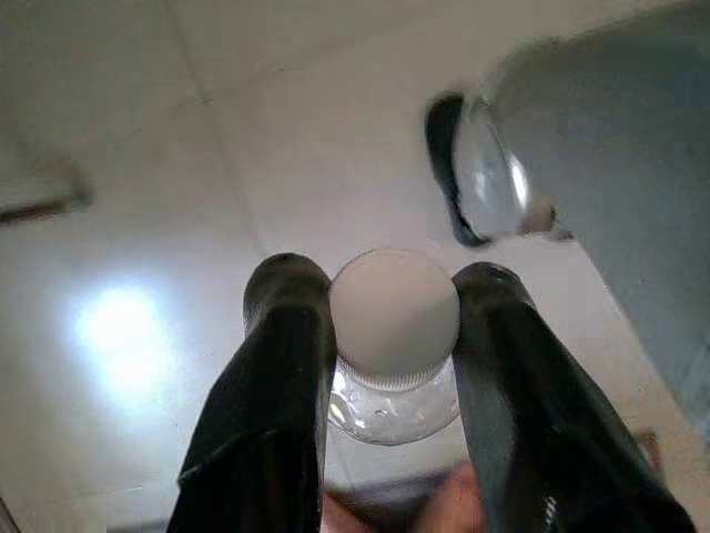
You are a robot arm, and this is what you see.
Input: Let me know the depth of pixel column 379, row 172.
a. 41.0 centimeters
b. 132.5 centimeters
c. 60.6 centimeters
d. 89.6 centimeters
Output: c
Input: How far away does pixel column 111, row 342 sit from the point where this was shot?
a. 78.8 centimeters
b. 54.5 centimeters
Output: a
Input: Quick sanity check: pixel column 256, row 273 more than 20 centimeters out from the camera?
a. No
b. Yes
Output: a
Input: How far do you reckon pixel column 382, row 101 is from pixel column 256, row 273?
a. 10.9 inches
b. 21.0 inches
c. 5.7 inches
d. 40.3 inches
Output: b
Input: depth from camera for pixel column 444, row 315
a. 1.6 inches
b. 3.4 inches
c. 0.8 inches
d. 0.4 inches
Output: b
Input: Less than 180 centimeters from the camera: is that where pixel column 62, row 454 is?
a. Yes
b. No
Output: a
